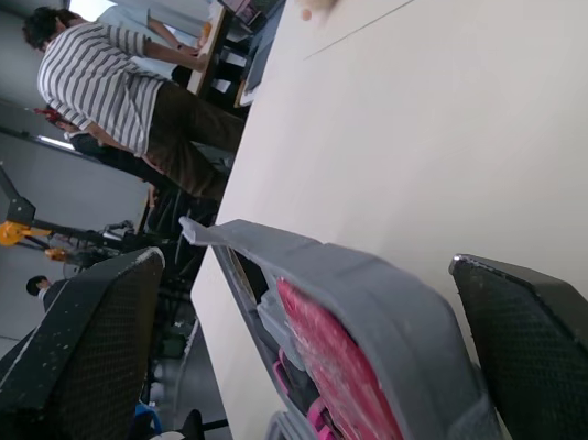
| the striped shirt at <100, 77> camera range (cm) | 159 |
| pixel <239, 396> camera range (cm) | 41 |
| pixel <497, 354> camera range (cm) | 8 |
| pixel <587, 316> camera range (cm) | 6 |
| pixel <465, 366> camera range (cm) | 7 |
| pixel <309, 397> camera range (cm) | 18 |
